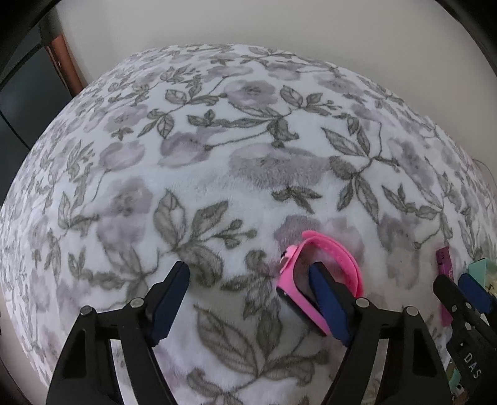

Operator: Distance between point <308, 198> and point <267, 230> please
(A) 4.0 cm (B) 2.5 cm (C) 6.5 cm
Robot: A
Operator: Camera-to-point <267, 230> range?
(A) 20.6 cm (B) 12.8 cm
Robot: B
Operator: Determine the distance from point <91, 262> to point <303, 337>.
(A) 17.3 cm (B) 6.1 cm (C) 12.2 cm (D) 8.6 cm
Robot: A
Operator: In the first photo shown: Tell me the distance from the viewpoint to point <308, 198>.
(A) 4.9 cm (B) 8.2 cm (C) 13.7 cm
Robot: C
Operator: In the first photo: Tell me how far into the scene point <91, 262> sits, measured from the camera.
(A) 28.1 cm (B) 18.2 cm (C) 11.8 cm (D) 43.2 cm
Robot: C
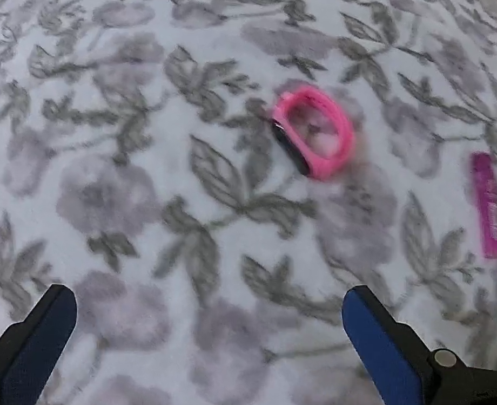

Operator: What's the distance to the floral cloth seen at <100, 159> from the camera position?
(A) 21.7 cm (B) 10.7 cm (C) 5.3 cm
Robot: A
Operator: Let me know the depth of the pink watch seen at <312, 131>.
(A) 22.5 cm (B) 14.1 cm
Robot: A
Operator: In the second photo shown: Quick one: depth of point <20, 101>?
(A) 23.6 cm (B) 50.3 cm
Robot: A
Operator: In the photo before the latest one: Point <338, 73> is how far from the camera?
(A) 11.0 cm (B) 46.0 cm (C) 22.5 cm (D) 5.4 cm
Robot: C
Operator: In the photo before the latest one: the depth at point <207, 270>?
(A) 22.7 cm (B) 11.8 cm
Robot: B
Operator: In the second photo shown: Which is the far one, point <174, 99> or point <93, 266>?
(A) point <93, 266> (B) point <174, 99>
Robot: B
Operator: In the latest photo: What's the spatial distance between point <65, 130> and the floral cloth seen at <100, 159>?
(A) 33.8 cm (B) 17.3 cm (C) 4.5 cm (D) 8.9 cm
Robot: C
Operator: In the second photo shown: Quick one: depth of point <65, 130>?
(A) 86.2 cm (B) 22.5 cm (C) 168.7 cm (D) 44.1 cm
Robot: B
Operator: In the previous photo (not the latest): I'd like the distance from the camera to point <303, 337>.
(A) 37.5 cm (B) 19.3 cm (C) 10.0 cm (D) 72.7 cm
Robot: C
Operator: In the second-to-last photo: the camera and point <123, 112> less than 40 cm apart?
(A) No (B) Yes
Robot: B
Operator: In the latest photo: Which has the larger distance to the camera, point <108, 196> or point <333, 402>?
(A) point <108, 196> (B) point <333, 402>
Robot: A
